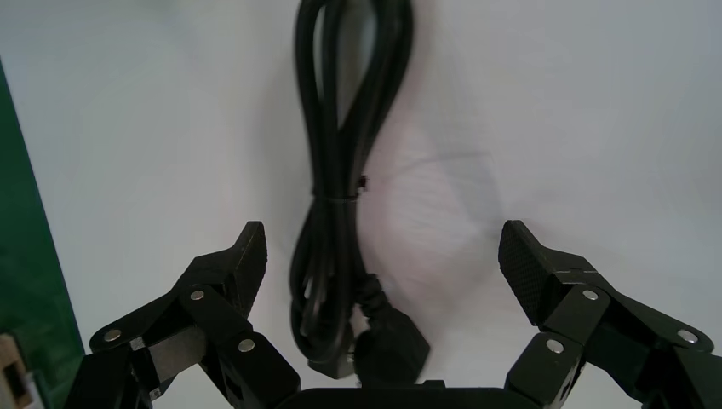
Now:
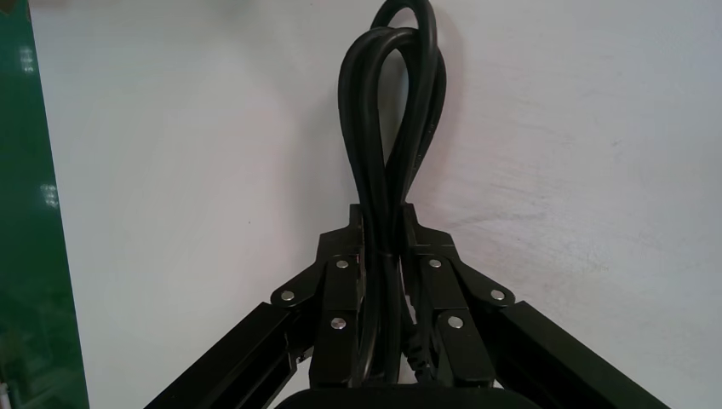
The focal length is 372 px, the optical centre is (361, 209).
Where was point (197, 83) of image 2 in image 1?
[164, 53]
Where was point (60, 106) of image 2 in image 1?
[37, 87]
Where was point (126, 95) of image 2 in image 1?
[99, 70]
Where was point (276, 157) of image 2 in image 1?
[245, 121]
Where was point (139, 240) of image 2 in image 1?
[126, 214]
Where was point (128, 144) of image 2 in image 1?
[107, 120]
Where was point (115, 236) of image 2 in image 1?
[104, 212]
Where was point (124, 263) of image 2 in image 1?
[115, 238]
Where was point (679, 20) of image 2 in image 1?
out of view
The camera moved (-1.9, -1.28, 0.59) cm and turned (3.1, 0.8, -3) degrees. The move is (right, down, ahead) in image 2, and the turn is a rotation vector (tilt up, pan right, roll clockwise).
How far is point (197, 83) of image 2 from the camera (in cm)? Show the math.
Same point in image 1: (164, 53)
Lens distortion: small
Corrected for the turn = (164, 53) rotated by (-3.1, -0.8, 3) degrees = (169, 65)
Disparity in x = 169 - 197 = -28 px
Pixels from centre = 169 - 361 = -192 px
Depth = (focal length · move right - pixels from centre · move ahead) / disparity = (372 · (-1.9) - (-192) · 0.59) / (-28) = (-706.8 - (-113.28)) / (-28) = -593.52 / (-28) = 21.2 cm
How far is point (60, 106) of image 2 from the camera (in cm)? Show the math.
Same point in image 1: (37, 87)
Lens distortion: small
Corrected for the turn = (37, 87) rotated by (-3.1, -0.8, 3) degrees = (40, 91)
Disparity in x = 40 - 60 = -20 px
Pixels from centre = 40 - 361 = -321 px
Depth = (focal length · move right - pixels from centre · move ahead) / disparity = (372 · (-1.9) - (-321) · 0.59) / (-20) = (-706.8 - (-189.39)) / (-20) = -517.41 / (-20) = 25.9 cm
